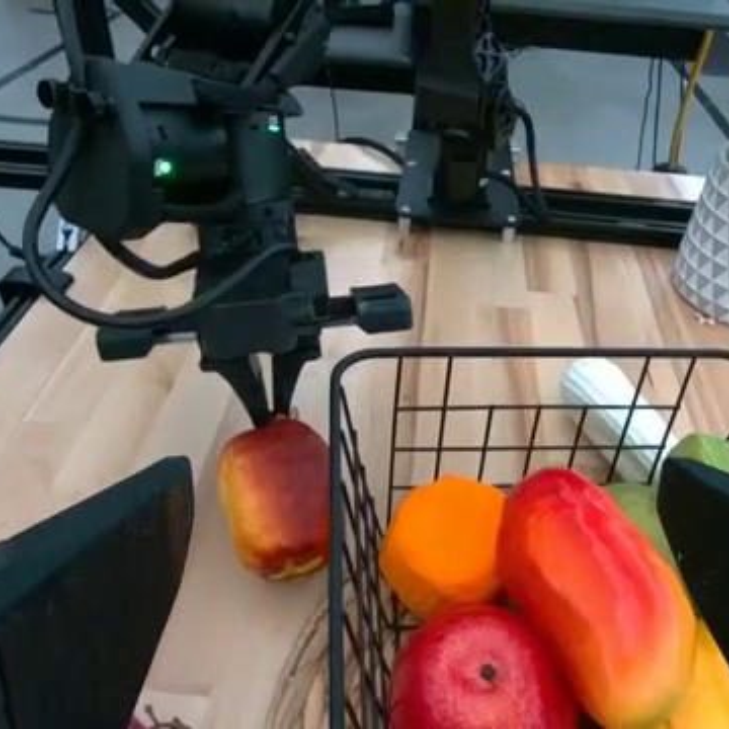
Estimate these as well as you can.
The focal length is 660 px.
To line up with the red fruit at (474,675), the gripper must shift right.
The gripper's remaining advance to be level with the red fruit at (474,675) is 0.102 m.
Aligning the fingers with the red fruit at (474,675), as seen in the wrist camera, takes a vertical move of 0.147 m down.
